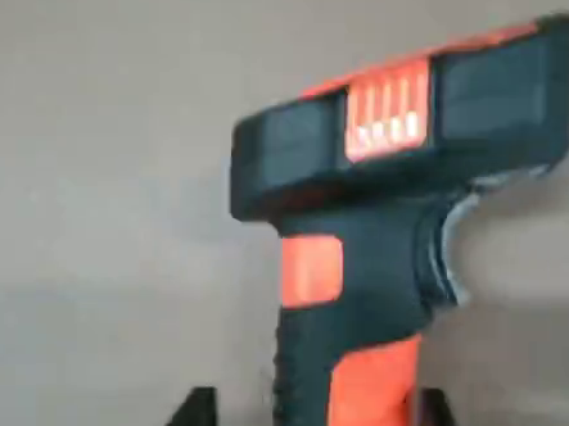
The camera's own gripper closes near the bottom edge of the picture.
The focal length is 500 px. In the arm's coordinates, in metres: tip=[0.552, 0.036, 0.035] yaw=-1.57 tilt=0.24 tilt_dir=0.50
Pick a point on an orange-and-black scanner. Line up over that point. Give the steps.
Orange-and-black scanner: pixel (360, 168)
Going straight down, the gripper lands at: (320, 407)
Gap right in the image ≈ 0.017 m
Gap up in the image ≈ 0.067 m
Image right, in the arm's axes = (cos(yaw), sin(yaw)) = (cos(-1.57), sin(-1.57)) = (0.001, -1.000)
Image up, in the arm's axes = (-sin(yaw), cos(yaw)) = (1.000, 0.001)
Move = gap right × image right + gap up × image up = 0.017 × (0.001, -1.000) + 0.067 × (1.000, 0.001) = (0.067, -0.017) m
Target = tip + move = (0.552, 0.036) + (0.067, -0.017) = (0.619, 0.019) m
Length of the move = √(0.067² + (-0.017)²) = 0.069 m
Lined up before the move (within 0.02 m)? 0.069 ≥ 0.02, so no
